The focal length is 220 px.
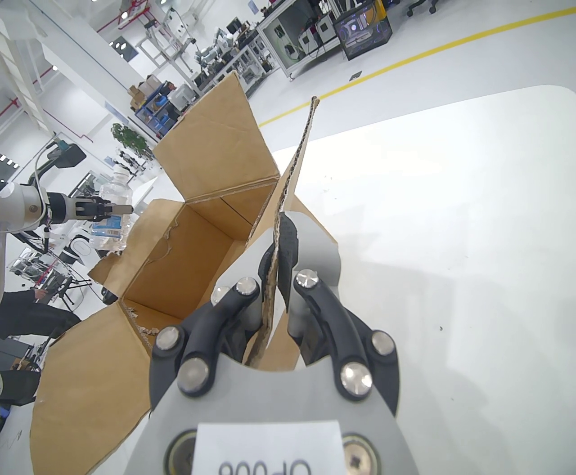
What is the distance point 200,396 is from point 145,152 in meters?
7.744

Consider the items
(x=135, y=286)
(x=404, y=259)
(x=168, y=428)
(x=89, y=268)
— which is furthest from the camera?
(x=89, y=268)

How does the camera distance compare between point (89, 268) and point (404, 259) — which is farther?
point (89, 268)

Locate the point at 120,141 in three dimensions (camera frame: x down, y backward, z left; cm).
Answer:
(-259.3, -605.6, 451.2)

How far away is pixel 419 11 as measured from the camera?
205.8 centimetres

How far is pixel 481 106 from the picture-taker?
1.035 ft

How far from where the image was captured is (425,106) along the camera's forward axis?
4.194ft

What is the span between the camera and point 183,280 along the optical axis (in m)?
0.472

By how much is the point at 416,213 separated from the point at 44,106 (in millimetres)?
8636

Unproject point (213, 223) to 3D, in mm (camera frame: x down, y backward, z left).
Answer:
(-18, -503, 150)

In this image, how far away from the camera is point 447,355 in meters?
0.198

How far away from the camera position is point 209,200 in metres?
0.407

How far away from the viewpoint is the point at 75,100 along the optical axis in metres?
5.428

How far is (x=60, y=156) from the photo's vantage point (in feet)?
1.199

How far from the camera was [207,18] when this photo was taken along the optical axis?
499.5 cm

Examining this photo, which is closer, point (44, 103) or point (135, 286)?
point (135, 286)

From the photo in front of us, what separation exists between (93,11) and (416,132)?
8.330 m

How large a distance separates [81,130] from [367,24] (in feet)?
24.161

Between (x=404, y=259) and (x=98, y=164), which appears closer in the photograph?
(x=404, y=259)

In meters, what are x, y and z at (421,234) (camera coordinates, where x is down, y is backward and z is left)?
(0.004, -0.278, -0.190)

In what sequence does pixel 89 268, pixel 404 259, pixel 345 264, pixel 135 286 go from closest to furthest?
pixel 404 259, pixel 345 264, pixel 135 286, pixel 89 268

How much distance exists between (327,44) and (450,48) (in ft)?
6.121

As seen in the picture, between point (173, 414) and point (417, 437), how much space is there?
0.797 feet
